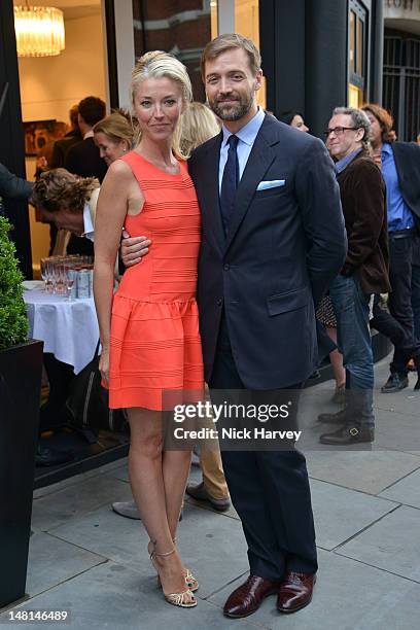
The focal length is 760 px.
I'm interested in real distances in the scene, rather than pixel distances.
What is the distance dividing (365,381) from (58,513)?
2136 millimetres

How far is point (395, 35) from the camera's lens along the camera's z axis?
48.4ft

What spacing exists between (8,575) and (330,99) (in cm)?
475

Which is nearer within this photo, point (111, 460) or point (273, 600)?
point (273, 600)

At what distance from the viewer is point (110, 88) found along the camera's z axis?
6.36 m

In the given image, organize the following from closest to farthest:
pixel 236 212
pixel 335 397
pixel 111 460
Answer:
pixel 236 212
pixel 111 460
pixel 335 397

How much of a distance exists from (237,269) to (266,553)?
1.12 metres

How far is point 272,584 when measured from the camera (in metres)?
2.95

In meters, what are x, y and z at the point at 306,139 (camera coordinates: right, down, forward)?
(0.34, -0.61, 2.63)

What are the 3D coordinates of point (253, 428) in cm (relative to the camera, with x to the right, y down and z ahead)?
(17, 43, 286)

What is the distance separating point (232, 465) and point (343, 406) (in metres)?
2.61

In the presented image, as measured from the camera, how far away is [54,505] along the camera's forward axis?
12.7 ft

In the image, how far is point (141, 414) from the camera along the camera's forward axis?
2828 millimetres

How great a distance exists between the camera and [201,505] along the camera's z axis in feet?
12.5

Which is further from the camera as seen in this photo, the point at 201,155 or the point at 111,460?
the point at 111,460

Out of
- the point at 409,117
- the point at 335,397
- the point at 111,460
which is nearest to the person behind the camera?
the point at 111,460

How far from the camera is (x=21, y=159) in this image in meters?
4.69

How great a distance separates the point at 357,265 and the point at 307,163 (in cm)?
212

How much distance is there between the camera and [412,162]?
20.6 ft

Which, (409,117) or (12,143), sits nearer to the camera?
(12,143)

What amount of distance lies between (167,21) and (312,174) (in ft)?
12.9

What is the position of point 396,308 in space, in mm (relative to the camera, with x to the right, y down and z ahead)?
(1514, -54, 6121)

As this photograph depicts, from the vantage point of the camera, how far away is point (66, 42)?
9.83 metres
